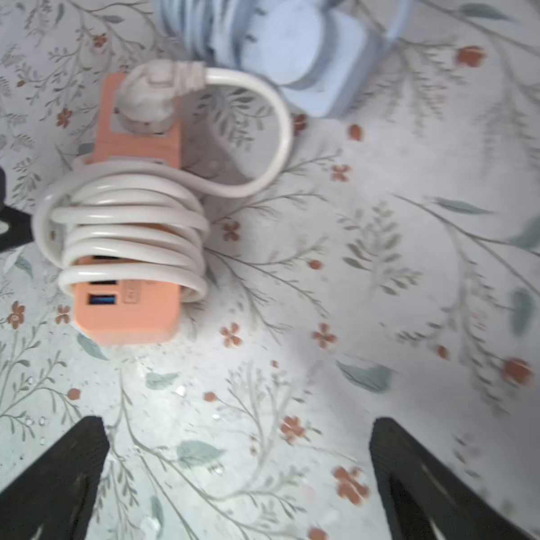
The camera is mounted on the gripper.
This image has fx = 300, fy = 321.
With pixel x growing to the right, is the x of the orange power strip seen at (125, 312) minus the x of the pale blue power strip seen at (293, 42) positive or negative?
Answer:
negative
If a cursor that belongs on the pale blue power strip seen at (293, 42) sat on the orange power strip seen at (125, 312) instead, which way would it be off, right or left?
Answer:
left
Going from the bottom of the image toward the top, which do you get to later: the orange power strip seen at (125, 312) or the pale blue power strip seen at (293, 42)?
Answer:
the pale blue power strip
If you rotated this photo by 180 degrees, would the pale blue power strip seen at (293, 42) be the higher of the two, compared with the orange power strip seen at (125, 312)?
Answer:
no
